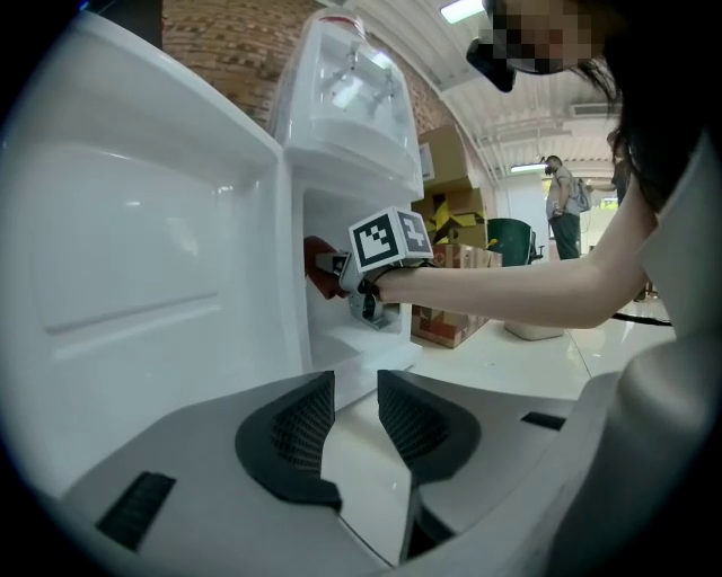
### Work out how far the red cloth located at (320, 268) is from the camera's viewpoint. Measure in inches. No need to be exact. Answer in JSON.
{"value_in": 11}

### Quick one: how much further out is the point at (476, 355) than the point at (252, 258)? Measure in inches. No need to be exact. Answer in JSON.
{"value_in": 11}

### What is the range offset of the point at (361, 436) behind the point at (283, 316)? Measure in inches. No need to be exact. Answer in JSON.
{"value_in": 1}

### Which object, the point at (226, 174) or the point at (449, 355), has more distance to the camera? Answer in JSON.
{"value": "point at (449, 355)"}

### What distance is the point at (214, 268) from the camera at? Measure in inches. No need to be exact. Answer in JSON.
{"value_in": 5}

### In the actual world, the red cloth located at (320, 268) is how far from the point at (361, 436)? Measure in inches. No need to be exact. Answer in JSON.
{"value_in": 11}

### How distant is the point at (283, 316) from the point at (214, 268)? Measure in inches. No need to be exact. Answer in JSON.
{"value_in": 4}

### Estimate the true distance between the point at (252, 258) and the point at (449, 355). Measure in inches. No need to be exact. Answer in JSON.
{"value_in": 20}

